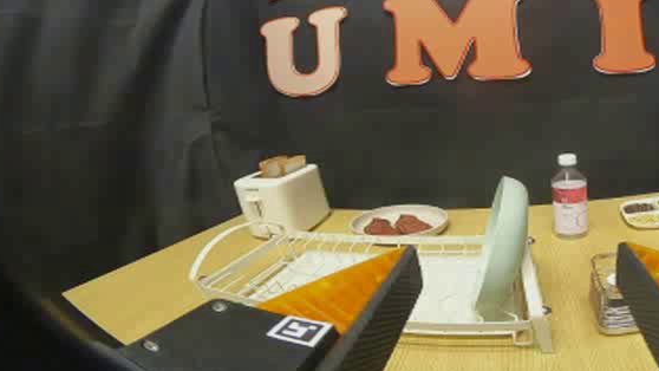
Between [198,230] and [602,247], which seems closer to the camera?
[602,247]

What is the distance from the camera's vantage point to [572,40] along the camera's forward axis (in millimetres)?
653

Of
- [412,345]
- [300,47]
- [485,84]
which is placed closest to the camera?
[412,345]

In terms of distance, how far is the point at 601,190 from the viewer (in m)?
0.715

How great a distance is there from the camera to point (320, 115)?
3.245 ft

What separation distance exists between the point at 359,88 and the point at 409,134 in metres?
0.179

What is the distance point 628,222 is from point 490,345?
421 mm

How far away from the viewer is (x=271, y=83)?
1.059 m

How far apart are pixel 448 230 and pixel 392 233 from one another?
0.115 m

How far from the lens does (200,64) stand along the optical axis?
1099 mm

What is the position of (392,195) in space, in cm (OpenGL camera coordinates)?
(15.6, -2.8, -95.5)

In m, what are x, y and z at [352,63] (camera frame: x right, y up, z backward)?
(0.044, 0.337, -0.911)

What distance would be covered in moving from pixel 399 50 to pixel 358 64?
113 mm

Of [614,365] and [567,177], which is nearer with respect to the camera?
[614,365]

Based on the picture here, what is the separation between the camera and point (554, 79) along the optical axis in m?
0.697

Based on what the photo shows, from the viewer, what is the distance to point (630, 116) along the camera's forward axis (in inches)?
25.11

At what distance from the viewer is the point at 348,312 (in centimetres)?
10.7

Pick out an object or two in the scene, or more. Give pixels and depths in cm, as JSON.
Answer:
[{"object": "white dish rack", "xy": [294, 262], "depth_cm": 70.2}]
